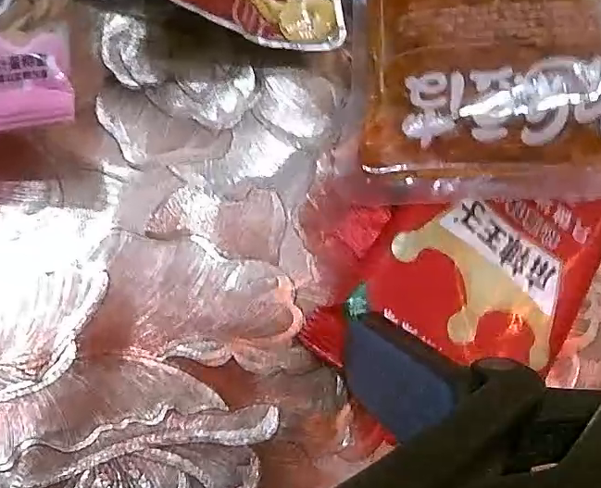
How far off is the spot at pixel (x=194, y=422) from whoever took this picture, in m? 0.151 m, roughly.
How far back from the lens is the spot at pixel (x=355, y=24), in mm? 188 mm from the camera.
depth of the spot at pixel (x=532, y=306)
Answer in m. Somewhere near 0.173 m.
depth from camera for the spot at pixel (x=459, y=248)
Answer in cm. Around 17.1 cm.
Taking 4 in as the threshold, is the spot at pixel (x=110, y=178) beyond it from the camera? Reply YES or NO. YES
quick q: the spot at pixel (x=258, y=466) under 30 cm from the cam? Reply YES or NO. YES
